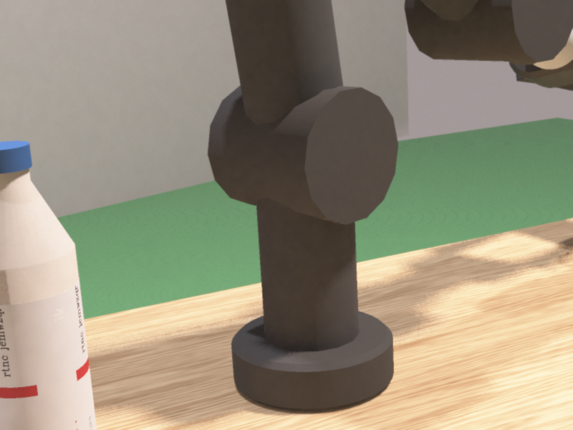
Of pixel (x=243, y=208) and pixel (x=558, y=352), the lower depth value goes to pixel (x=558, y=352).
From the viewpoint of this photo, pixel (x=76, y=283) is 52.8 centimetres away.
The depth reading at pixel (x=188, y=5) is 487.1 centimetres.
